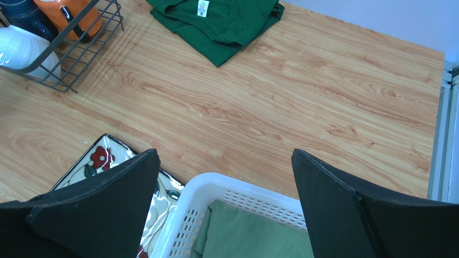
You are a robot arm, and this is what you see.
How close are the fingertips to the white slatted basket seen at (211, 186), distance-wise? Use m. About 0.158 m.
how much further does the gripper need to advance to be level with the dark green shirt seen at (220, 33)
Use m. About 0.388 m.
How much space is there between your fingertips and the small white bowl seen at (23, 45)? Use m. About 0.419 m.
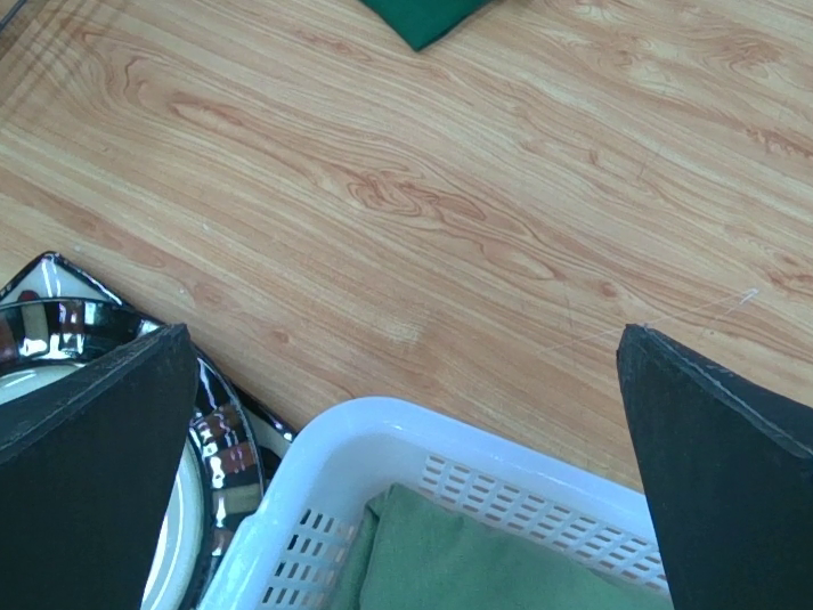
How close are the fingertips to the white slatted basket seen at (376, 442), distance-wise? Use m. About 0.148 m.
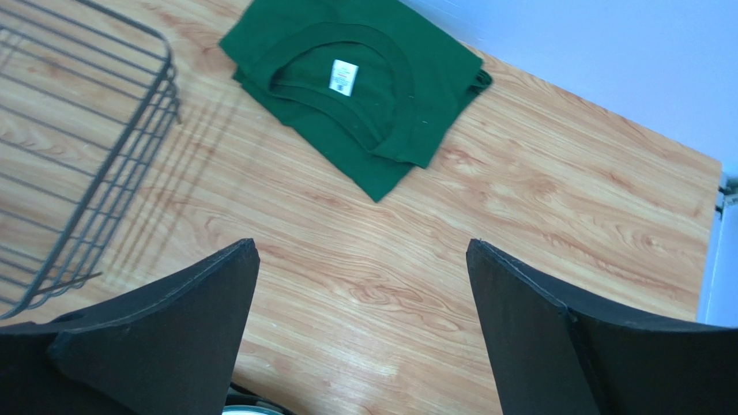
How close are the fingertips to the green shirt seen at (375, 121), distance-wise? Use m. About 0.297 m.
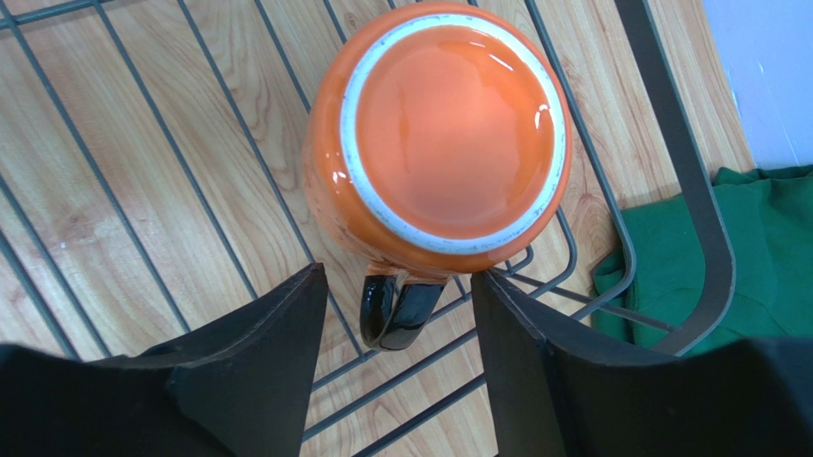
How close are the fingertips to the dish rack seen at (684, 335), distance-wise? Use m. About 0.102 m.
